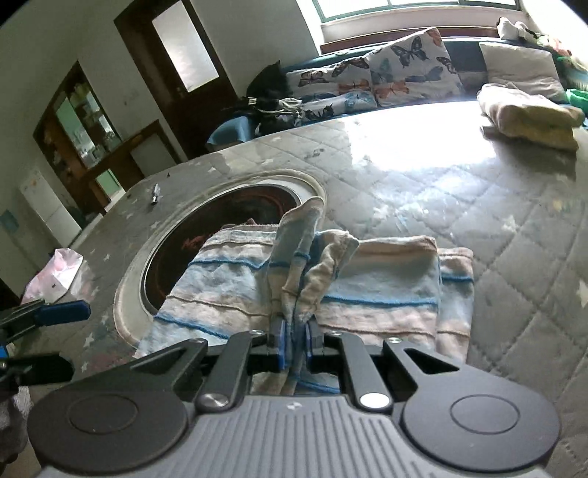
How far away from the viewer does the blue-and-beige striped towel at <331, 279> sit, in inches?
5.8 in

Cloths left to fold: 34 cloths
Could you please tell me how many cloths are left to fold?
34 cloths

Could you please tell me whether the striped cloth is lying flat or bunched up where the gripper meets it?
It is bunched up and pinched where the gripper meets it.

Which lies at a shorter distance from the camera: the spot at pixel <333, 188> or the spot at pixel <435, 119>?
the spot at pixel <333, 188>

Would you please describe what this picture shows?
A black and grey gripper is pinching a striped cloth on a grey quilted-patterned surface, with cushions and a dark wooden door in the background.

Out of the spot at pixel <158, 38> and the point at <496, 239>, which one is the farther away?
the spot at pixel <158, 38>

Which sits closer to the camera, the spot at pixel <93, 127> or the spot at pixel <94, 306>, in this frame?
the spot at pixel <94, 306>

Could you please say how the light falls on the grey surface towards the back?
Bright light reflects off it, leaving a washed-out glare.

